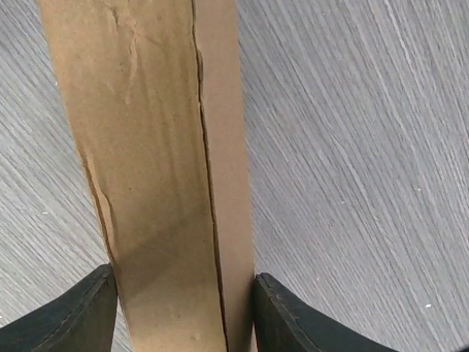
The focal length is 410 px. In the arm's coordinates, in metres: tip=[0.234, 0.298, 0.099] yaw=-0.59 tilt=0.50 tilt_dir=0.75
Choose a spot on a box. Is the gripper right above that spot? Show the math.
Box: at (143, 50)
Going straight down, the gripper lands at: (184, 276)
Gap right in the picture ≈ -0.012 m
Gap up in the picture ≈ 0.076 m
Picture right, in the arm's axes = (cos(yaw), sin(yaw)) = (cos(-0.59), sin(-0.59)) = (0.831, -0.556)
Picture up, in the arm's axes = (-sin(yaw), cos(yaw)) = (0.556, 0.831)
Move = gap right * picture right + gap up * picture up = -0.012 * (0.831, -0.556) + 0.076 * (0.556, 0.831) = (0.032, 0.070) m
Goal = tip + move = (0.234, 0.298) + (0.032, 0.070) = (0.266, 0.368) m
Distance to move = sqrt(0.032^2 + 0.070^2) = 0.077 m
Lined up (within 0.02 m)? 0.077 >= 0.02, so no
